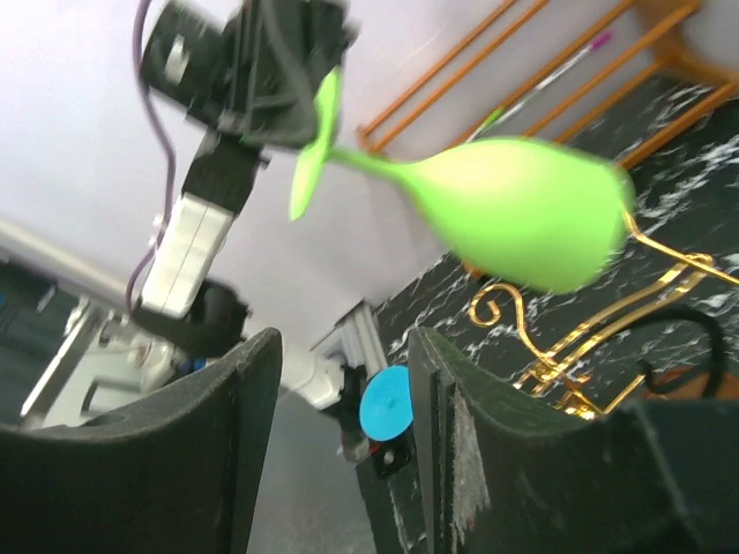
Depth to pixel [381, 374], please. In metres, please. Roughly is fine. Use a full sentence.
The camera depth at pixel [381, 374] is 0.47 metres.
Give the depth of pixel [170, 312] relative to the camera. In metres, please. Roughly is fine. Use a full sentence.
The distance between the lens and pixel [170, 312] is 0.53 metres.
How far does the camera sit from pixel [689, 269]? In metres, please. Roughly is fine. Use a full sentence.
The z-distance from the camera to pixel [689, 269] is 0.58 metres.
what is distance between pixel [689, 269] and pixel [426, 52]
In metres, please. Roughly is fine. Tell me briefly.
Straight-line distance, pixel [689, 269] to pixel [426, 52]: 0.51 metres.
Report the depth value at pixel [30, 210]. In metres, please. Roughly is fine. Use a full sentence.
Seen from the camera, pixel [30, 210] lies at a depth of 0.80 metres.
